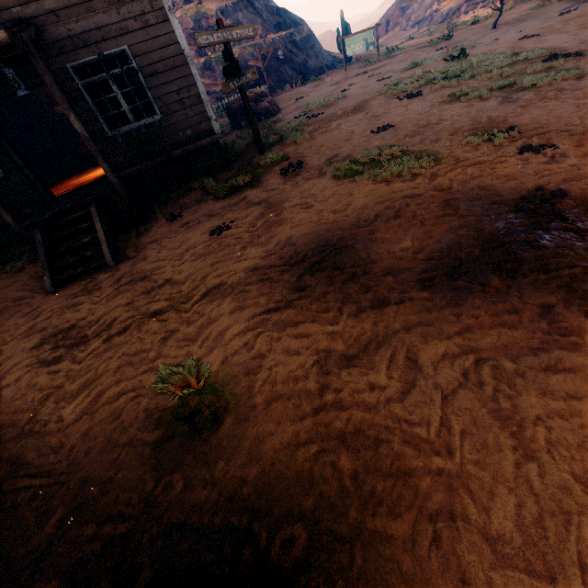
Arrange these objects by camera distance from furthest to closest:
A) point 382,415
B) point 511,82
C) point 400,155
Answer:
point 511,82 → point 400,155 → point 382,415

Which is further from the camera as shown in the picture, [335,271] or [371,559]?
[335,271]

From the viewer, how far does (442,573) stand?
1447 millimetres

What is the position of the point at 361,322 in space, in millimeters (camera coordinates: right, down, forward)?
(657, 273, 2859)

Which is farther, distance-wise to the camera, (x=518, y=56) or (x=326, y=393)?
(x=518, y=56)

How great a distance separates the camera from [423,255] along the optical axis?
342 cm

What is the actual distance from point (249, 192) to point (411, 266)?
4.78m

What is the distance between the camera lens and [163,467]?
2.28 m

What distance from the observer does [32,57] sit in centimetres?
521

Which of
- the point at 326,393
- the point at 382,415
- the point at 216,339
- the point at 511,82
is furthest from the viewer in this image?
the point at 511,82

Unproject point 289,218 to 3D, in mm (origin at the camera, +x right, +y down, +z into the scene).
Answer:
(-72, -1326, 5145)

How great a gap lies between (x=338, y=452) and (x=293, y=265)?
2476 millimetres

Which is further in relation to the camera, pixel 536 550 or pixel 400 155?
pixel 400 155

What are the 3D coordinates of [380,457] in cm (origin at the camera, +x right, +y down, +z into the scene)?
(56, 105, 190)

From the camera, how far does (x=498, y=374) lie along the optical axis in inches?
84.8

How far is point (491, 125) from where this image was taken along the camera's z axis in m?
6.03

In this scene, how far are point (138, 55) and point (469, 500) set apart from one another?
9.92 metres

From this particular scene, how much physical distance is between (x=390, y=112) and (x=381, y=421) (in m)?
10.3

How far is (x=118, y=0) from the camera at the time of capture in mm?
6508

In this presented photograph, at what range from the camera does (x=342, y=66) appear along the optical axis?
2723 centimetres

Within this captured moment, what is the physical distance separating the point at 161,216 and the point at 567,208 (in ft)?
25.3

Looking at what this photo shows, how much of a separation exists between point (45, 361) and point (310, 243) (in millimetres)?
3904

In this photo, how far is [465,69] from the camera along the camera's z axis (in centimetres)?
1092
